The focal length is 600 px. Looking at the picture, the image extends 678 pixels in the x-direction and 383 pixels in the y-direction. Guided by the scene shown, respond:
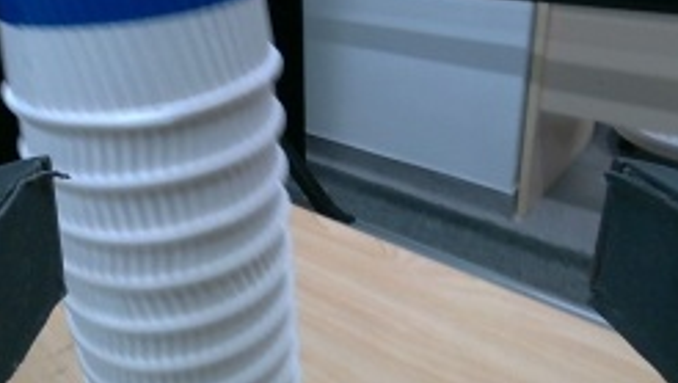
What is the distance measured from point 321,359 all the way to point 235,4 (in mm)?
376

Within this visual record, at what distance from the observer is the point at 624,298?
9.2cm

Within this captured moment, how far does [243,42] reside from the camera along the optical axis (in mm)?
149

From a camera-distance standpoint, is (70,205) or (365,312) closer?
(70,205)

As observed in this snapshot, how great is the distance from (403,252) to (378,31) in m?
1.19

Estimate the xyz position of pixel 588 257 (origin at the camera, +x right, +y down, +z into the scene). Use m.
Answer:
(0.610, 0.160, 1.576)

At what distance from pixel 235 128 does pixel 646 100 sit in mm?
1476

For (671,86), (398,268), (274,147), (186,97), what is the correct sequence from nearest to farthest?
(186,97), (274,147), (398,268), (671,86)

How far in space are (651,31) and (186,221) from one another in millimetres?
1441

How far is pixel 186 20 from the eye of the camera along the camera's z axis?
134mm

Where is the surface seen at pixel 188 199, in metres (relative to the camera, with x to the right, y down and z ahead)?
(-0.039, 0.002, 0.152)

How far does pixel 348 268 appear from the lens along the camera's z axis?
0.57 metres

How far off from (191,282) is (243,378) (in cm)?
4.3

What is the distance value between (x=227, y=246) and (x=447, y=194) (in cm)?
166.1

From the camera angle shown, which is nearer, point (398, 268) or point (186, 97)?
point (186, 97)

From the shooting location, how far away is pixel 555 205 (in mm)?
1775

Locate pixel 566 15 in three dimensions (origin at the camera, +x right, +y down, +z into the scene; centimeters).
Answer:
(52.3, -41.2, 142.5)

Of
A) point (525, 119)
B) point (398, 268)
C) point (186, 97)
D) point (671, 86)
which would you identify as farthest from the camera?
point (525, 119)

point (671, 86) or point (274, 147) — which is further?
point (671, 86)

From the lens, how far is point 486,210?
1.76 meters

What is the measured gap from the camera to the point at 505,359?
47.6 cm

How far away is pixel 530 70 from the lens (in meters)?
1.50

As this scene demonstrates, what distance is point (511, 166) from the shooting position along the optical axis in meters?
1.65
